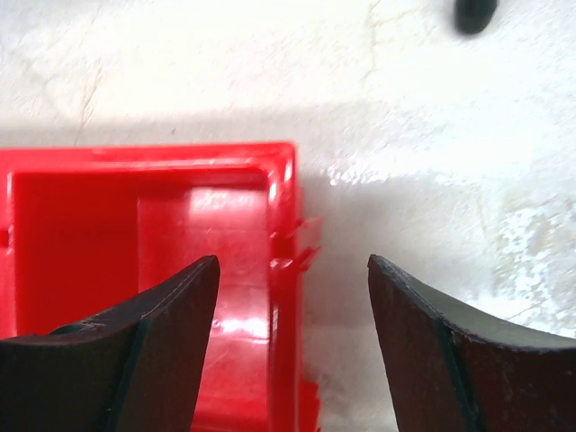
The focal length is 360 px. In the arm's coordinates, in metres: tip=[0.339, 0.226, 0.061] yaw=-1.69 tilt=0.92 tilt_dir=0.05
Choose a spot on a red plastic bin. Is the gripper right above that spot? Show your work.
Red plastic bin: at (101, 222)
Spot straight below the gripper: (291, 264)
Error right in the picture ≈ -0.103 m
Error up in the picture ≈ 0.018 m
Picture right, in the arm's axes = (cos(yaw), sin(yaw)) = (cos(-1.69), sin(-1.69)) = (-0.119, -0.993)
Picture up, in the arm's axes = (-sin(yaw), cos(yaw)) = (0.993, -0.119)
Move = error right · picture right + error up · picture up = -0.103 · (-0.119, -0.993) + 0.018 · (0.993, -0.119) = (0.030, 0.100) m
Goal = tip + move = (0.339, 0.226) + (0.030, 0.100) = (0.369, 0.326) m
Length of the move = √(0.030² + 0.100²) = 0.104 m
Lined up (within 0.02 m)? 0.104 ≥ 0.02, so no
